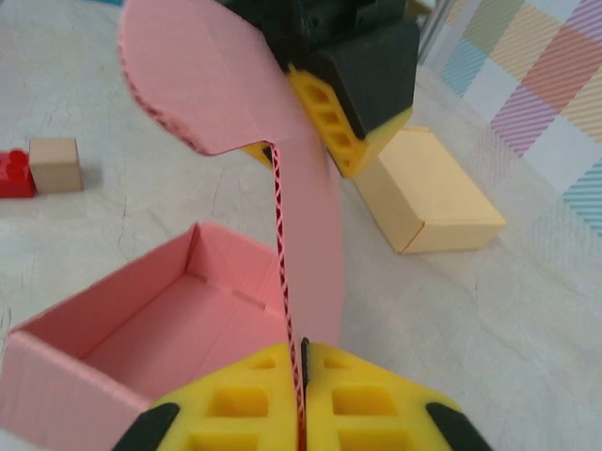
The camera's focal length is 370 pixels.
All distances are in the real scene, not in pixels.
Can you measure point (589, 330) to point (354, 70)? 36.0 cm
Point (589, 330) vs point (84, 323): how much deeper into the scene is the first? 18.1 cm
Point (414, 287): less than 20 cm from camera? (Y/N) N
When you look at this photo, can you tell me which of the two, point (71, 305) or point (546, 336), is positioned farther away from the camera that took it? Point (546, 336)
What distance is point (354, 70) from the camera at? 13.0 cm
